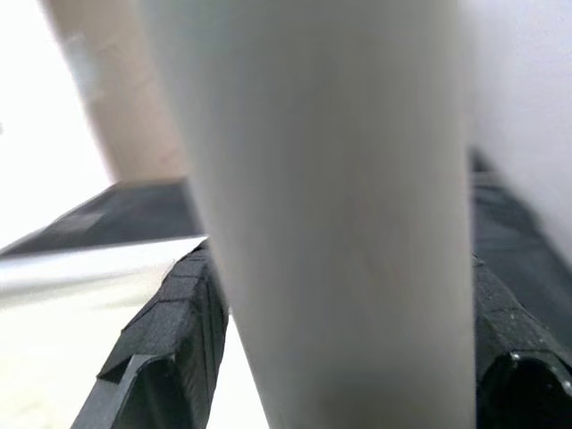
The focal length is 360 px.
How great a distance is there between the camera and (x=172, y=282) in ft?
0.24

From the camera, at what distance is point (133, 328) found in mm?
66

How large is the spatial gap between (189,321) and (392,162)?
4.5cm

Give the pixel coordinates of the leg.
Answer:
(331, 179)

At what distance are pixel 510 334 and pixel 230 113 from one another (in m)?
0.06

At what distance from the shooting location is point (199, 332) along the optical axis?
0.224 feet

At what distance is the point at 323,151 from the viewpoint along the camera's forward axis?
0.166 feet

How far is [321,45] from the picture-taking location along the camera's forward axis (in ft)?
0.15

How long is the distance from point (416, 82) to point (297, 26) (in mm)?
18

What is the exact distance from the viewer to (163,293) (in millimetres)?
72

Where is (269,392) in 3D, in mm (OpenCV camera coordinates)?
(-3, 33, 67)

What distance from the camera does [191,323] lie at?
0.07 m

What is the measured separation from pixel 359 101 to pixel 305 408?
0.170 feet

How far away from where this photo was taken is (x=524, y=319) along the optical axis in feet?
0.21

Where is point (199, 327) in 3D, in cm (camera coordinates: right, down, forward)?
(-1.6, 2.2, 6.9)
